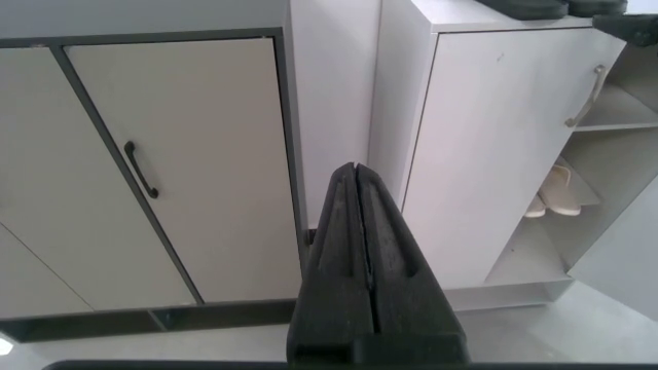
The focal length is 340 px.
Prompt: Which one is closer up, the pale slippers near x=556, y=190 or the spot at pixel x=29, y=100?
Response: the spot at pixel x=29, y=100

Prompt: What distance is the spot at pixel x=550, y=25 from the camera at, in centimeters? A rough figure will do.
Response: 38 centimeters

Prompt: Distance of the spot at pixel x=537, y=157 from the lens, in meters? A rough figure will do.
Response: 0.53 meters

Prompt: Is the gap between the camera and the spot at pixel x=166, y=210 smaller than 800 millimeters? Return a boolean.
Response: true

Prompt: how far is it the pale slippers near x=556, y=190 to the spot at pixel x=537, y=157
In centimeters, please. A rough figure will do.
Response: 29 centimeters

